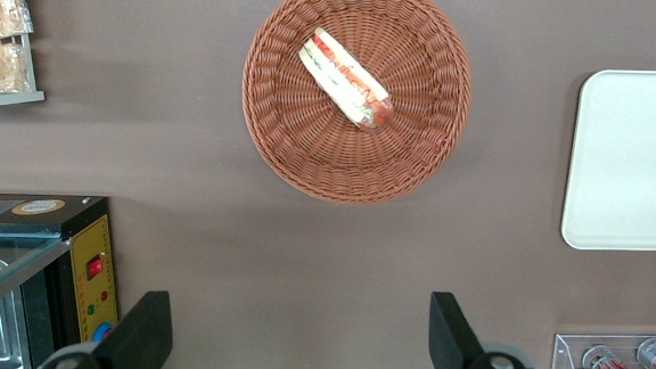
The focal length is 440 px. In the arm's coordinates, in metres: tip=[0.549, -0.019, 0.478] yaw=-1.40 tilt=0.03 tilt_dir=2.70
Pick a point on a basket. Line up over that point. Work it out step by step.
Basket: at (271, 140)
Spot straight below the gripper: (331, 132)
Offset right in the picture ≈ -0.080 m
Offset up in the picture ≈ -0.007 m
Picture right, in the arm's axes = (cos(yaw), sin(yaw)) = (cos(-1.40), sin(-1.40)) = (0.170, -0.985)
Picture up, in the arm's axes = (-sin(yaw), cos(yaw)) = (0.985, 0.170)
Move = offset right × picture right + offset up × picture up = -0.080 × (0.170, -0.985) + (-0.007) × (0.985, 0.170) = (-0.020, 0.078) m
Target = tip + move = (0.549, -0.019) + (-0.020, 0.078) = (0.529, 0.059) m
Length of the move = √((-0.020)² + 0.078²) = 0.081 m
Lined up before the move (within 0.02 m)? 0.081 ≥ 0.02, so no
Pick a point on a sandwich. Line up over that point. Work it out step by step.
Sandwich: at (345, 80)
Spot straight below the gripper: (331, 132)
Offset right in the picture ≈ 0.020 m
Offset up in the picture ≈ 0.073 m
Picture right, in the arm's axes = (cos(yaw), sin(yaw)) = (cos(-1.40), sin(-1.40)) = (0.170, -0.985)
Picture up, in the arm's axes = (-sin(yaw), cos(yaw)) = (0.985, 0.170)
Move = offset right × picture right + offset up × picture up = 0.020 × (0.170, -0.985) + 0.073 × (0.985, 0.170) = (0.075, -0.007) m
Target = tip + move = (0.549, -0.019) + (0.075, -0.007) = (0.624, -0.026) m
Length of the move = √(0.075² + (-0.007)²) = 0.075 m
Lined up before the move (within 0.02 m)? 0.075 ≥ 0.02, so no
